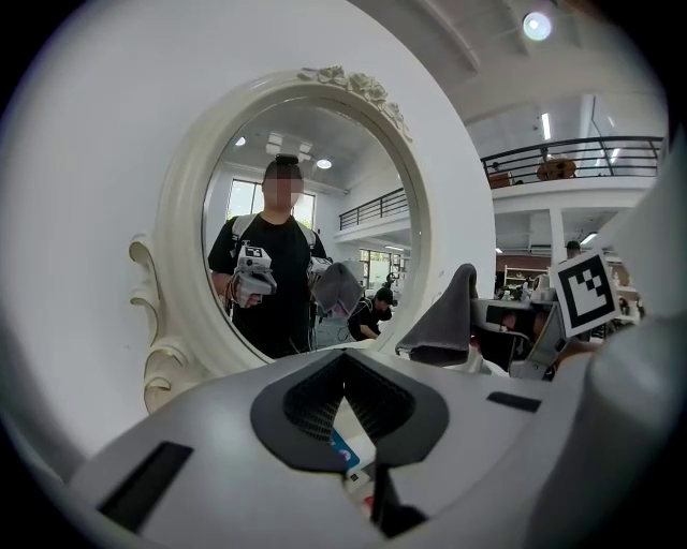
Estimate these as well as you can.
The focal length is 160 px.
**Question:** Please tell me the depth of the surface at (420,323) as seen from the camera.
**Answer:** 0.168 meters.

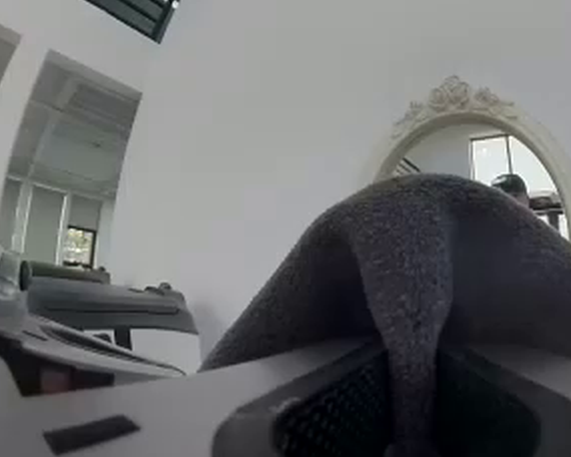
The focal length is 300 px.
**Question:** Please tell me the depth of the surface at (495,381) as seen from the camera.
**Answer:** 0.062 meters.

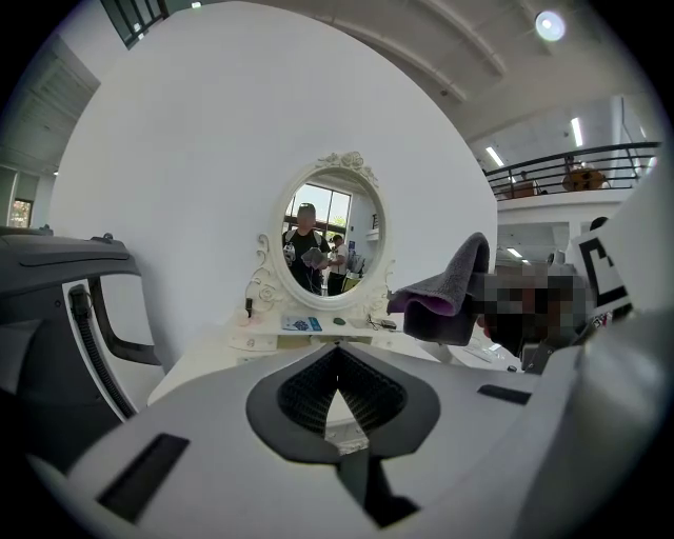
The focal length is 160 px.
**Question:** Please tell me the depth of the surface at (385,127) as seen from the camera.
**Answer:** 0.675 meters.

